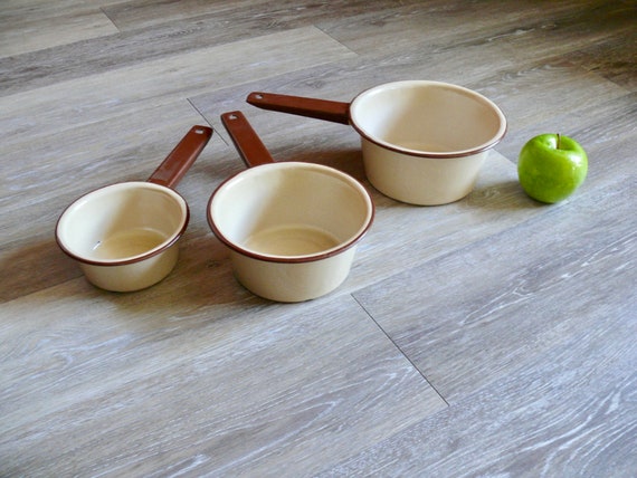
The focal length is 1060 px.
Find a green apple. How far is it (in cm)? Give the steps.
Position in the image: (551, 166)
Edges: (522, 185), (582, 147)
Size in the image = sqrt((582 - 522)^2 + (185 - 147)^2) = 71 px
Real size ≈ 7.9 cm
Depth = focal length * real size / size in the image = 1060 * 7.9 / 71 = 117.9 cm
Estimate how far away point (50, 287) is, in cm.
110.5
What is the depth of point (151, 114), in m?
1.357
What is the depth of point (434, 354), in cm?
104.4
